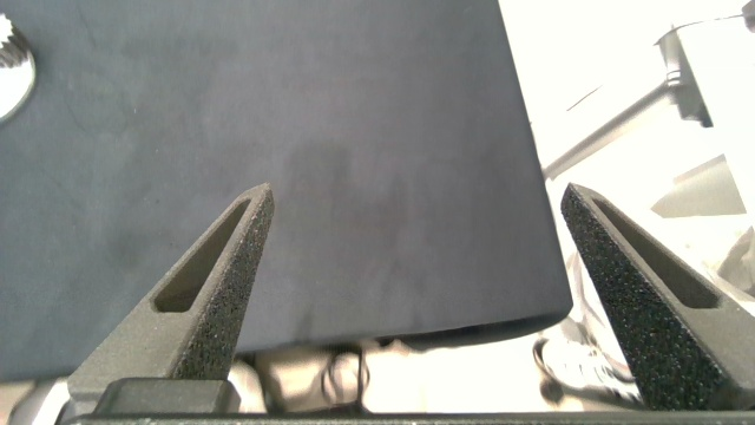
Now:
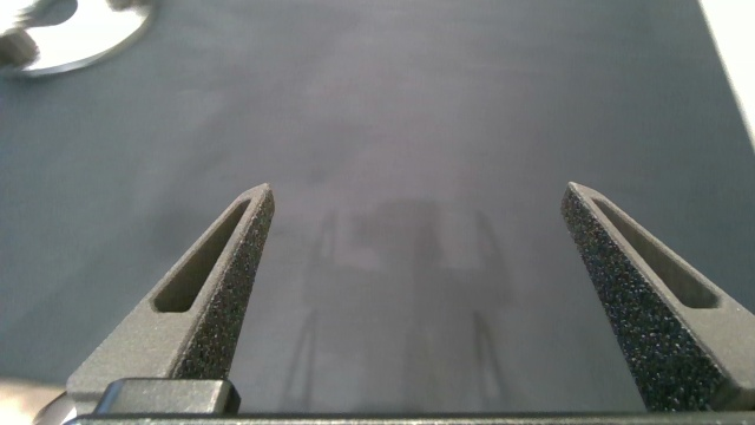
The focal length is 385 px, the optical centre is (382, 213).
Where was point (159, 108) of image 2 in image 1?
[84, 153]
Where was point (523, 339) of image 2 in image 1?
[382, 273]
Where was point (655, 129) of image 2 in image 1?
[463, 112]
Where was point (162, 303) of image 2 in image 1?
on the gripper
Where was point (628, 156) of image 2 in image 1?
[444, 136]
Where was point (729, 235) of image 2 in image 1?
[505, 182]
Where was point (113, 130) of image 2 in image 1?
[49, 179]
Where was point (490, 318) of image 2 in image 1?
[361, 264]
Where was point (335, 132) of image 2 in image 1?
[234, 152]
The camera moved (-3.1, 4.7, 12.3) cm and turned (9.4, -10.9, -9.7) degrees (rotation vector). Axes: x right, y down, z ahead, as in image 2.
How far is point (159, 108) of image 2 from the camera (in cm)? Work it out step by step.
Same point in image 1: (84, 153)
Lens distortion: small
Corrected for the turn = (84, 153) rotated by (-9.4, 10.9, 9.7) degrees = (198, 182)
Parallax in y = 182 - 108 = 74 px
Pixels from centre = 182 - 213 = -31 px
Depth = (focal length * move down - pixels from centre * move ahead) / parallax = (385 * 4.7 - (-31) * 12.3) / 74 = (1809.5 - (-381.3)) / 74 = 2190.8 / 74 = 29.6 cm
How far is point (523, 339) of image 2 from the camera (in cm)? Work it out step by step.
Same point in image 1: (382, 273)
Lens distortion: small
Corrected for the turn = (382, 273) rotated by (-9.4, 10.9, 9.7) degrees = (441, 347)
Parallax in x = 441 - 523 = -82 px
Pixels from centre = 441 - 382 = 59 px
Depth = (focal length * move right - pixels from centre * move ahead) / parallax = (385 * (-3.1) - 59 * 12.3) / (-82) = (-1193.5 - 725.7) / (-82) = -1919.2 / (-82) = 23.4 cm
